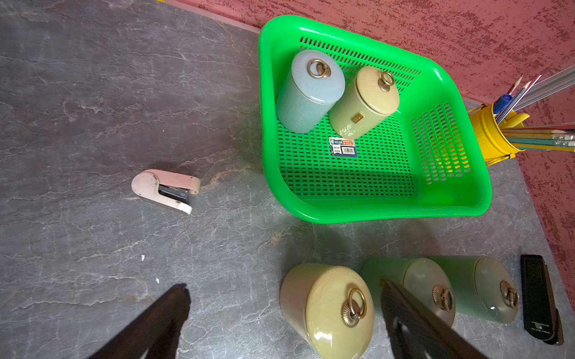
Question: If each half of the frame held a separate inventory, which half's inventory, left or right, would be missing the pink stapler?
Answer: right

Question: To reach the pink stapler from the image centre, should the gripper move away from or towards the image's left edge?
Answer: towards

